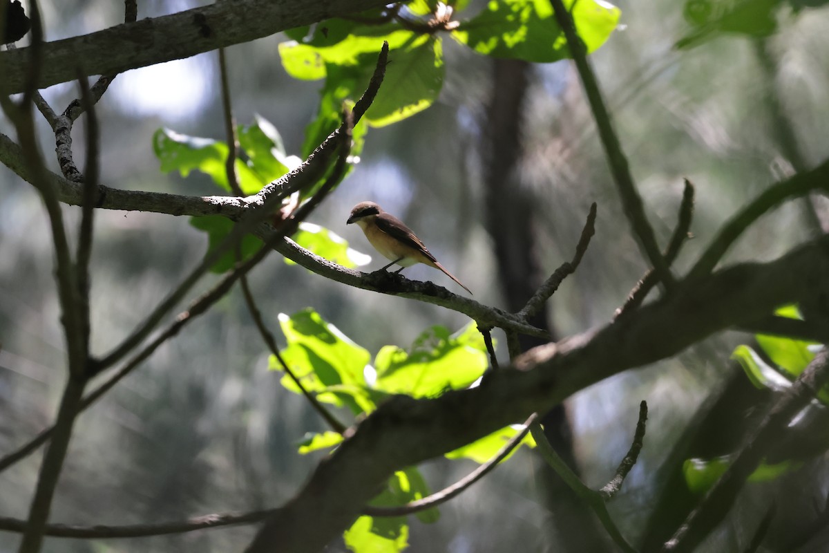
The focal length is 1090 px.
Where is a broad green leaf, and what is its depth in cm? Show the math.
Location: (340, 47)
Edge pixels: (282, 61), (410, 30)
Size in the image = sqrt((410 - 282)**2 + (61 - 30)**2) = 132 px
Actual size ~ 15.0 cm
Depth = focal length * actual size / size in the image = 1090 * 15.0 / 132 = 123.9 cm
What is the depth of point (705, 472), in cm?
92.1
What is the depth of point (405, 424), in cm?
75.1
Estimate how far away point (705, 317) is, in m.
0.728
